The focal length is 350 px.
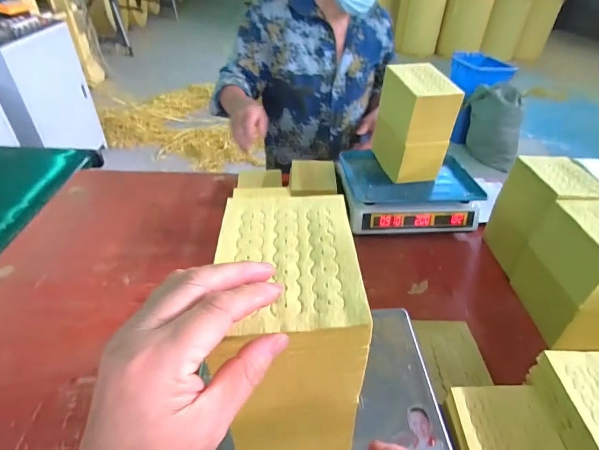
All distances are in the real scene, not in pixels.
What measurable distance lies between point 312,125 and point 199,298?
0.929 meters

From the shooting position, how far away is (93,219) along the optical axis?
2.770 ft

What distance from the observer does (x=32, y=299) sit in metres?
0.688

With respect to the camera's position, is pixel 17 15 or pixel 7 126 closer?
pixel 7 126

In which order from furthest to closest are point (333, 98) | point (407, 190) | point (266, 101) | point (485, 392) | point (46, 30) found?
point (46, 30) → point (266, 101) → point (333, 98) → point (407, 190) → point (485, 392)

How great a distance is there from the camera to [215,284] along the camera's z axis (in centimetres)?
21.0

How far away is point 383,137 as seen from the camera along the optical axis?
839 millimetres

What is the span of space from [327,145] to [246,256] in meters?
0.847

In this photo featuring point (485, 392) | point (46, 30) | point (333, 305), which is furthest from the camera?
point (46, 30)

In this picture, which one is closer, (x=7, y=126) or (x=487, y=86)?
(x=7, y=126)

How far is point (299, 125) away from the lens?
3.526 ft

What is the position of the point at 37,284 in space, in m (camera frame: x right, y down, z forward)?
(-0.485, 0.110, 0.714)

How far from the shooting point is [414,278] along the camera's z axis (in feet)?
2.385

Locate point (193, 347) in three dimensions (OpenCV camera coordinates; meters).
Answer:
(-0.051, 0.060, 0.179)

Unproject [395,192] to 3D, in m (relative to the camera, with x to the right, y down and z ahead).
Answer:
(0.228, -0.076, 0.805)

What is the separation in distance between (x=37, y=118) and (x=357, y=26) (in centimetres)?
190.7

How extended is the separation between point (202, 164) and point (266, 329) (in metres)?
2.601

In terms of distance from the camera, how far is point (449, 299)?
0.674m

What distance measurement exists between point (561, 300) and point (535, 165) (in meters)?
0.267

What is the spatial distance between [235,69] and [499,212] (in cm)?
79.4

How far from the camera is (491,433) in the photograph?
391mm

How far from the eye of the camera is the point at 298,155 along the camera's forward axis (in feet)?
3.739
